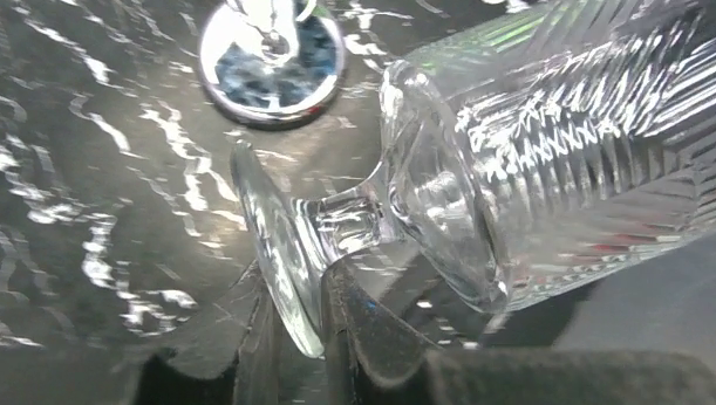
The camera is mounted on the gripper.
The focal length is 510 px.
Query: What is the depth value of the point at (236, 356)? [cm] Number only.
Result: 7.2
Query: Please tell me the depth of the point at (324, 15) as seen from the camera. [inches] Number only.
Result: 20.1
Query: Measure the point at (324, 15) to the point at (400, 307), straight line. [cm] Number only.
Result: 29.7
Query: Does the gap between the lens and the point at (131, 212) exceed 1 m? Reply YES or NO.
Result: NO
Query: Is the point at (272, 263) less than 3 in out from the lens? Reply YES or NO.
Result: NO
